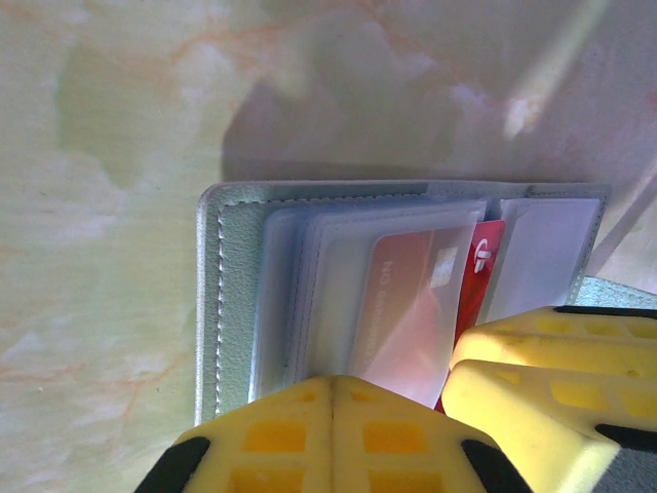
1. What distance is the point at (230, 362) from the camera at, in centimeters?
8.2
2. Less than 5 cm from the camera: is that where the point at (644, 332) is? Reply YES or NO.
NO.
3. Does the camera see the point at (619, 161) from a shorter distance than the point at (446, 117)? Reply YES or NO.
NO.
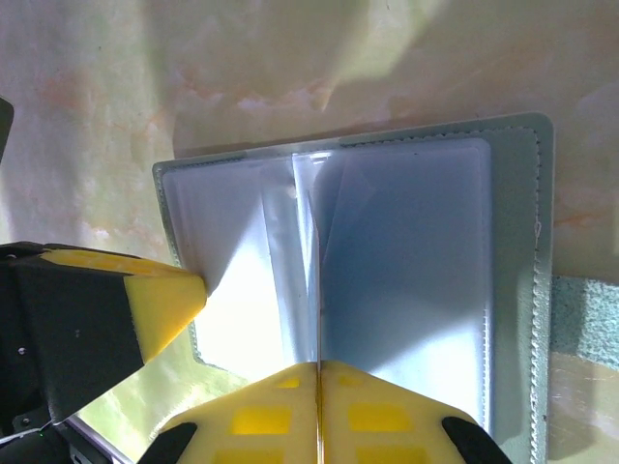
4. What distance is the point at (469, 365) from the camera at, in centimeters?
11.4
5. Less than 6 cm from the camera: is that where the point at (542, 28) is? Reply YES or NO.
NO.
6. Does the camera see the point at (286, 321) from a shorter distance than the point at (254, 399)? Reply YES or NO.
NO.
